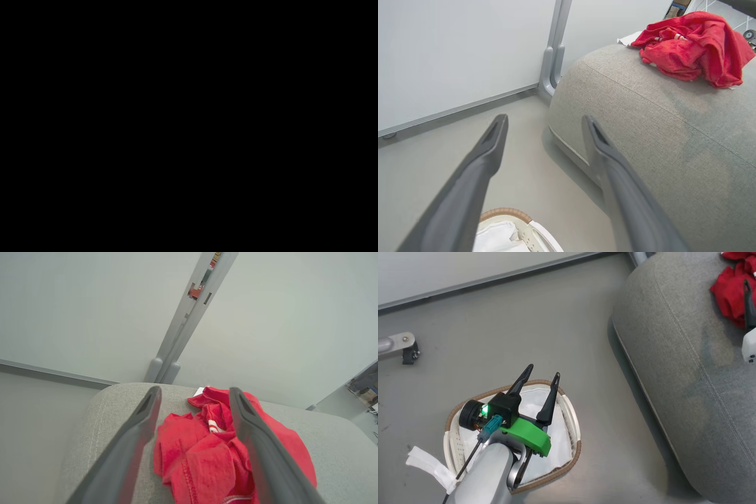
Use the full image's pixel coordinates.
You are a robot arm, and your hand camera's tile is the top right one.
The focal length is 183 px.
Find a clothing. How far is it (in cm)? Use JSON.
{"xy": [694, 45], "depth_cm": 33.4}
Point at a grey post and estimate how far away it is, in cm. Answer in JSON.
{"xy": [556, 56], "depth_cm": 76.8}
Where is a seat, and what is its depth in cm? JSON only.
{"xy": [656, 131], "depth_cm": 33.3}
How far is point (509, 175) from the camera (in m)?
0.530
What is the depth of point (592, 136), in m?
0.090
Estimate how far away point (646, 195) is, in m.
0.061
